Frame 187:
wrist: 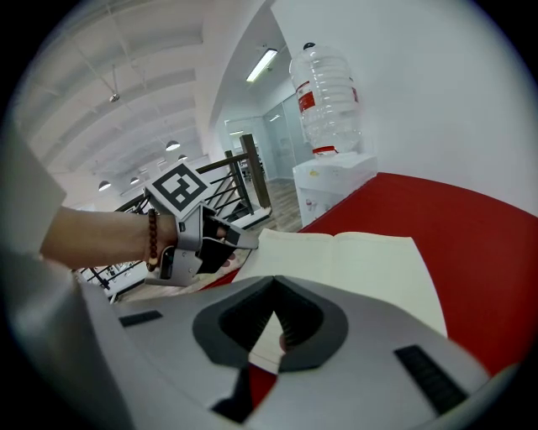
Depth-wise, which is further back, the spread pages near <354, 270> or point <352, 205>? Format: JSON {"result": "point <352, 205>"}
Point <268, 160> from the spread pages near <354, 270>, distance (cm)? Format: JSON {"result_cm": 493.5}
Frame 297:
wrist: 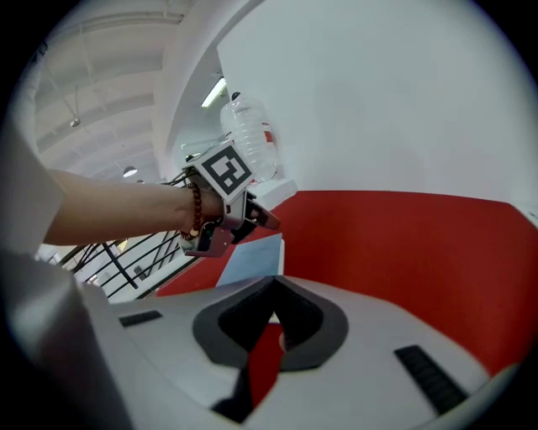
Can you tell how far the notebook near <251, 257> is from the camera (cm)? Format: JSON {"result_cm": 30.7}
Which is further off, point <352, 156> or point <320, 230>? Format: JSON {"result": "point <352, 156>"}
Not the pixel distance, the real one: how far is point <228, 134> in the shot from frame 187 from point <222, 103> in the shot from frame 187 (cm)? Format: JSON {"result_cm": 160.2}
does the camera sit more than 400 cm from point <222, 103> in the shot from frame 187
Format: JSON {"result": false}
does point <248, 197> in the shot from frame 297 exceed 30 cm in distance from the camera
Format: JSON {"result": false}
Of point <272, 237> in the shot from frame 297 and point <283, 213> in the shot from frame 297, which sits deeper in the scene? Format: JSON {"result": "point <283, 213> in the shot from frame 297"}
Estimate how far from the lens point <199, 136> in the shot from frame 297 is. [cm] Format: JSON {"result_cm": 356.1}
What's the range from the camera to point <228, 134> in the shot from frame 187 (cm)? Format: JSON {"result_cm": 343.3}
